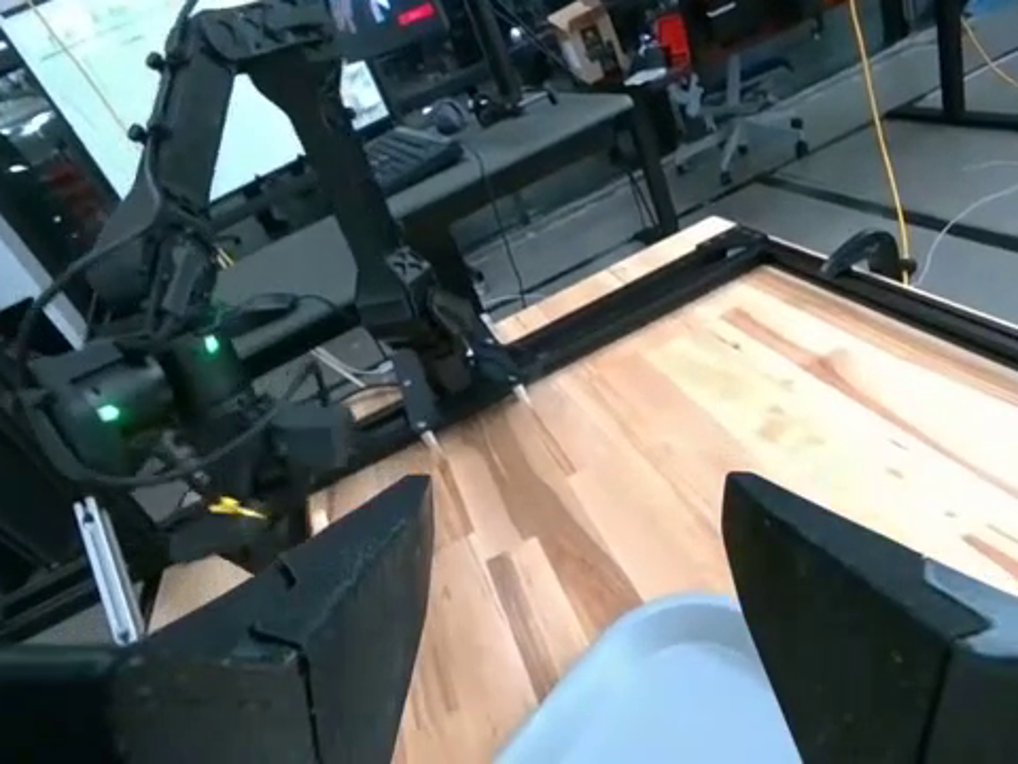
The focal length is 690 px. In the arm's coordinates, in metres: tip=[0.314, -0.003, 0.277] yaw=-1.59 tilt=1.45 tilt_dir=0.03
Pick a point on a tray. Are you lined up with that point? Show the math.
Tray: pixel (662, 699)
Going straight down, the gripper lands: below the picture
Gap right in the picture ≈ -0.037 m
Gap up in the picture ≈ 0.174 m
Picture right, in the arm's axes = (cos(yaw), sin(yaw)) = (cos(-1.59), sin(-1.59)) = (-0.019, -1.000)
Picture up, in the arm's axes = (-sin(yaw), cos(yaw)) = (1.000, -0.019)
Move = gap right * picture right + gap up * picture up = -0.037 * (-0.019, -1.000) + 0.174 * (1.000, -0.019) = (0.175, 0.034) m
Goal = tip + move = (0.314, -0.003) + (0.175, 0.034) = (0.489, 0.031) m
Distance to move = sqrt(0.175^2 + 0.034^2) = 0.178 m
Lined up (within 0.02 m)? 0.178 >= 0.02, so no
